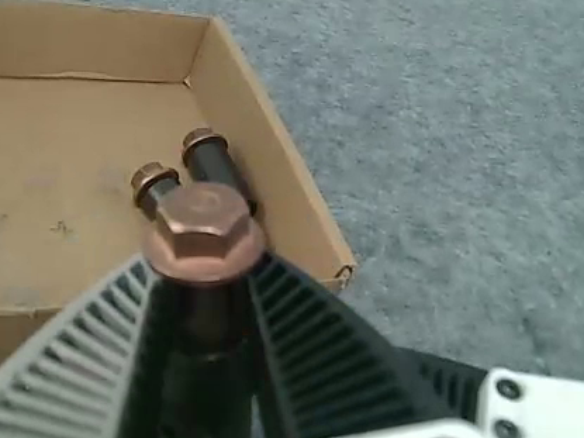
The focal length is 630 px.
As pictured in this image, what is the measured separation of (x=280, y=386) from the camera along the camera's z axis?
0.298 feet

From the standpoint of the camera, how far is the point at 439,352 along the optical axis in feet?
0.753

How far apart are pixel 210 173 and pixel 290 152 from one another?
3.1 centimetres

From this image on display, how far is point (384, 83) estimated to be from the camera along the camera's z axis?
33.9 cm

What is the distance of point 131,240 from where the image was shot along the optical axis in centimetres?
22.8

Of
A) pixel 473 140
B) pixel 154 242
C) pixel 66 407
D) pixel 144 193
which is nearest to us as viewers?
pixel 66 407

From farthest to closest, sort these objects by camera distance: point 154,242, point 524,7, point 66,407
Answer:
point 524,7
point 154,242
point 66,407

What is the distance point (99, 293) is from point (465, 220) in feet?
0.671

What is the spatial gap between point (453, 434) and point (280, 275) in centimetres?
4.3

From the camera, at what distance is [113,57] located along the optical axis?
0.282 m

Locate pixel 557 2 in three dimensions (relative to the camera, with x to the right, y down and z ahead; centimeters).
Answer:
(19.9, -16.3, 48.1)

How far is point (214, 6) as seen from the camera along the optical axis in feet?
1.147

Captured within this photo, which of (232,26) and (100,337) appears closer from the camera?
(100,337)

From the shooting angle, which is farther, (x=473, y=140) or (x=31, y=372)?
(x=473, y=140)

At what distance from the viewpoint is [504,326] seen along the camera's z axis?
24.6cm

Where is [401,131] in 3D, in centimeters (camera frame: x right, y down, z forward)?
(5.4, -4.3, 31.3)

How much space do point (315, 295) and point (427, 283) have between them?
0.152m

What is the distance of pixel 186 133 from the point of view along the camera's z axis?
0.272 metres

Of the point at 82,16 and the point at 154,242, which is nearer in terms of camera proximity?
the point at 154,242

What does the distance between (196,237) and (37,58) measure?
0.201 m

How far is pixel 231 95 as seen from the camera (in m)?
0.267

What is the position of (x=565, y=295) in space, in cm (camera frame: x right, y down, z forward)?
(10.9, 3.0, 26.4)
